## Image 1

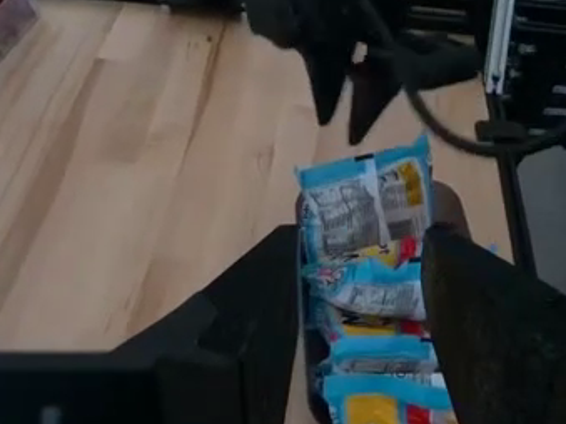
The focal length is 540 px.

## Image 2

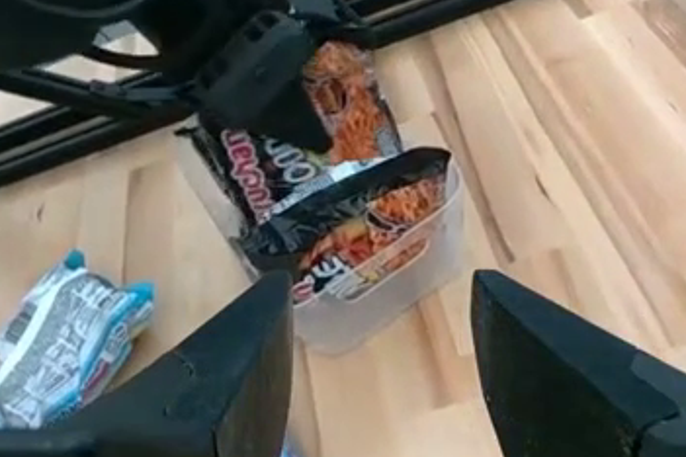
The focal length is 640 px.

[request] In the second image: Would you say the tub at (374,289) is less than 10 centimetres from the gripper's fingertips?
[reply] No
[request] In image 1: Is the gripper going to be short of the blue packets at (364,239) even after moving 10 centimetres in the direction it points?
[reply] Yes
